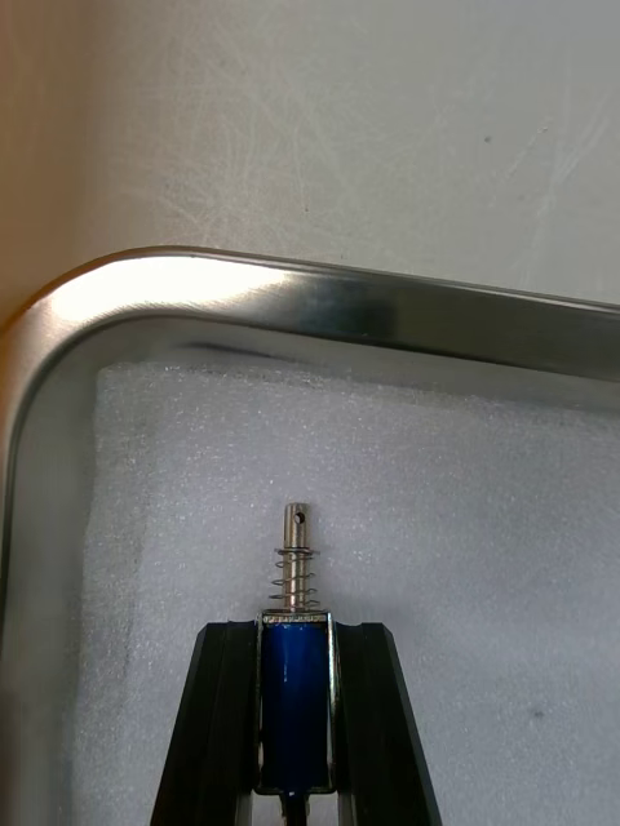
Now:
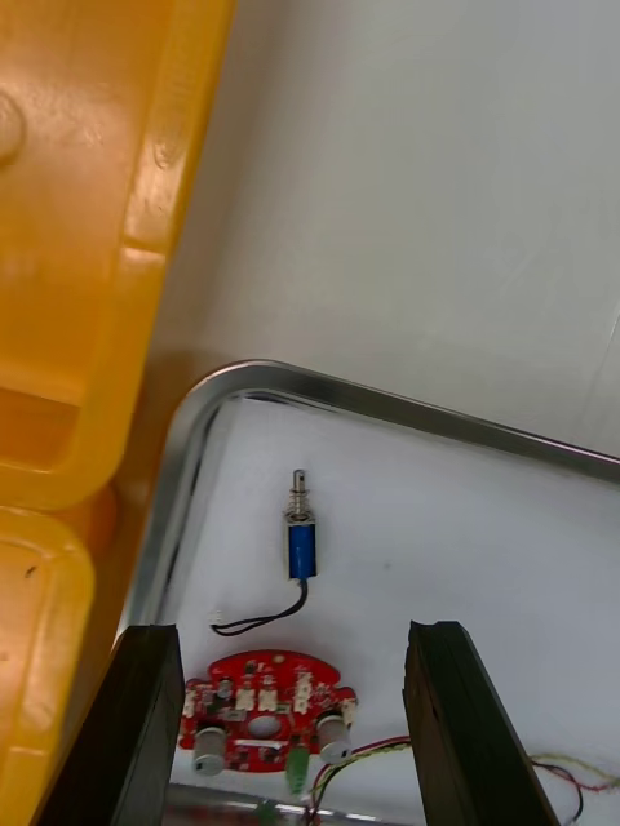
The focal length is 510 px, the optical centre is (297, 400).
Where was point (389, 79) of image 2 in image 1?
out of view
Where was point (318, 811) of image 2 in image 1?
out of view
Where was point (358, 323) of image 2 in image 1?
[391, 180]
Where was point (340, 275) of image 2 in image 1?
[337, 84]
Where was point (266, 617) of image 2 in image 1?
out of view
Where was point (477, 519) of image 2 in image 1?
out of view
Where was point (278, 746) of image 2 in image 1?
out of view
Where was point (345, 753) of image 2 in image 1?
out of view
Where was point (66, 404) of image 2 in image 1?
out of view
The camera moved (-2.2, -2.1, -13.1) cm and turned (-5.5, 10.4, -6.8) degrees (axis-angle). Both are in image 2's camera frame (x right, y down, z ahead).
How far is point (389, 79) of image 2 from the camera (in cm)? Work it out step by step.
Match in image 1: out of view, so can't triangulate
Depth ≈ 21.9 cm
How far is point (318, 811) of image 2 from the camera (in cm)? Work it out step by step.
Match in image 1: out of view, so can't triangulate
Depth ≈ 28.3 cm
